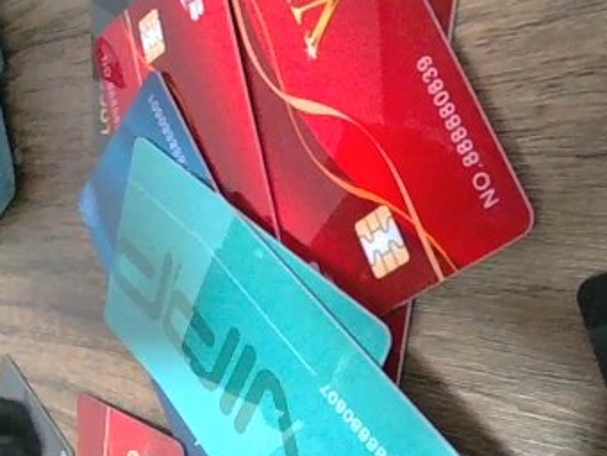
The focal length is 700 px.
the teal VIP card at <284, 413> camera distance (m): 0.14
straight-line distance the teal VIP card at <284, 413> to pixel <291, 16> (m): 0.08
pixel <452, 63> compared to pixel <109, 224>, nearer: pixel <452, 63>
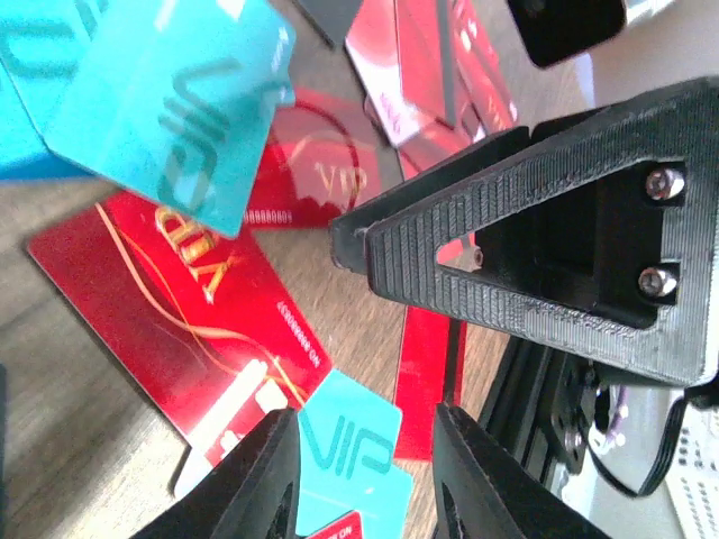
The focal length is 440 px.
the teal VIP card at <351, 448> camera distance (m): 0.16
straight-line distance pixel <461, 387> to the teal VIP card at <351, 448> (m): 0.08
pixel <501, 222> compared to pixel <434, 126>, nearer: pixel <501, 222>
